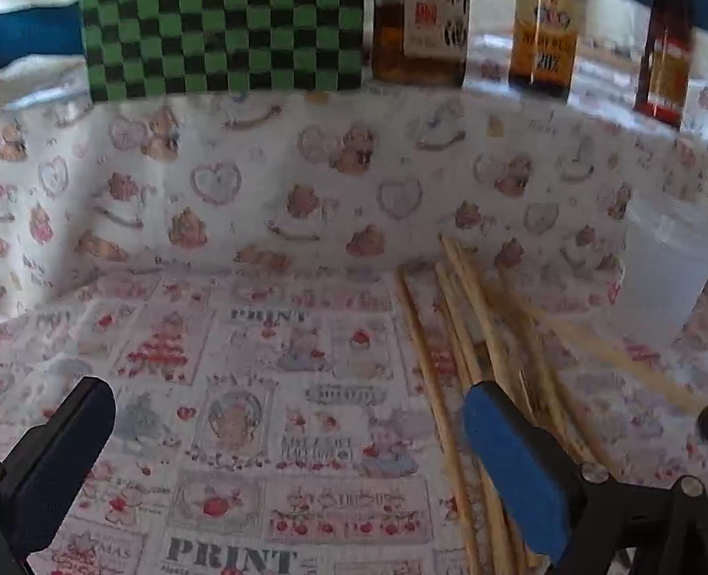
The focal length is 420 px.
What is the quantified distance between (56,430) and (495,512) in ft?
0.578

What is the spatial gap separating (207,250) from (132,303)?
0.227 ft

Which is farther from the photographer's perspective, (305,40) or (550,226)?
(550,226)

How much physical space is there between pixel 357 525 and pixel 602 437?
0.154m

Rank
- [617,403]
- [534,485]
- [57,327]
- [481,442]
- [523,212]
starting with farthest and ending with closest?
[523,212]
[57,327]
[617,403]
[481,442]
[534,485]

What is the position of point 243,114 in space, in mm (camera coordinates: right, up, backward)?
(-69, 112, -245)

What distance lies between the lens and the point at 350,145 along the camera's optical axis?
268 millimetres

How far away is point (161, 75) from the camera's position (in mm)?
204

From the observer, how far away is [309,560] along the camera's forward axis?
0.470 ft

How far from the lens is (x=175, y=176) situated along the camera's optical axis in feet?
0.848

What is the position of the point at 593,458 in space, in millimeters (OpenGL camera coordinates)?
(139, -96, -191)

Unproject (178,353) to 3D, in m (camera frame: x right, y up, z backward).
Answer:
(-0.107, -0.042, -0.235)

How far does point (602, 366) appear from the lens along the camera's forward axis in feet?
0.837

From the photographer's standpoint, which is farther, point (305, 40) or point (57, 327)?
point (57, 327)

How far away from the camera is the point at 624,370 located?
252 mm

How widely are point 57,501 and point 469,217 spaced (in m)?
0.315

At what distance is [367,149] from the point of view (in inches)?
10.70

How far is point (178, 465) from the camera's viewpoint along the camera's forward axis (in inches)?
6.77

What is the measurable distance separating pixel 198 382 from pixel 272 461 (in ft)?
0.223

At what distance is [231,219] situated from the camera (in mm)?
281

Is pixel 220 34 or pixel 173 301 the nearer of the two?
pixel 220 34

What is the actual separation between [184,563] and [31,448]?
0.105 metres

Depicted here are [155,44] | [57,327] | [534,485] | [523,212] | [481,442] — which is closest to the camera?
[534,485]
